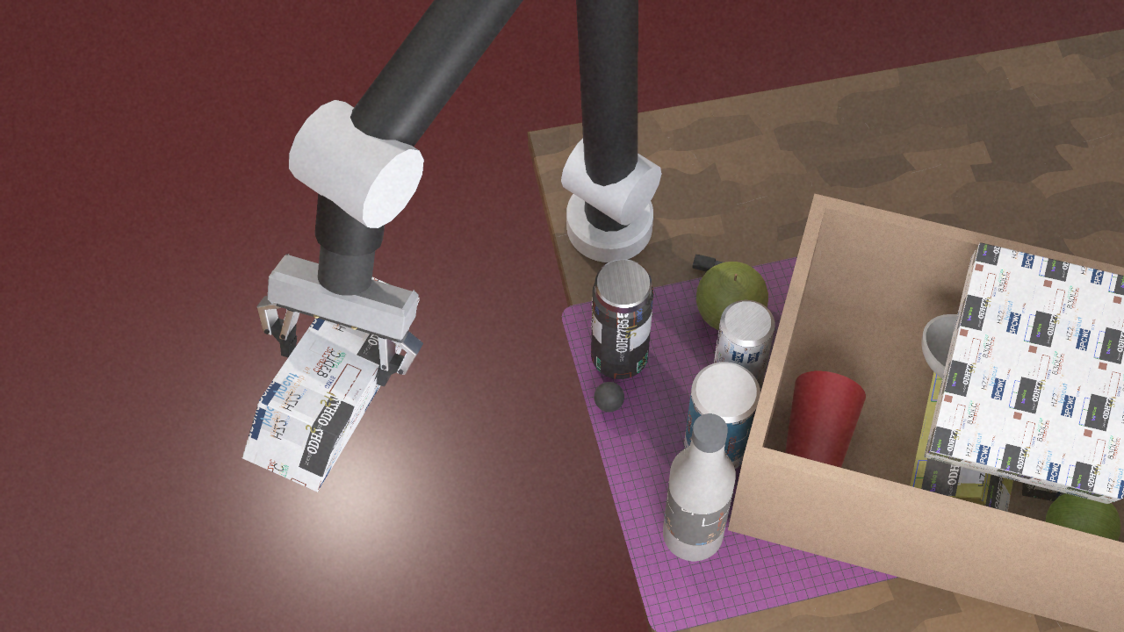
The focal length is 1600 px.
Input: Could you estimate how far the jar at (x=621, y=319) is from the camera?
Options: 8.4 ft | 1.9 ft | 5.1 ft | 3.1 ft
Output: 5.1 ft
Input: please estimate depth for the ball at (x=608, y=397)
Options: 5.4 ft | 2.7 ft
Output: 5.4 ft
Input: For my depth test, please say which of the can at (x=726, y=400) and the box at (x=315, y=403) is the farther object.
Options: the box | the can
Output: the can
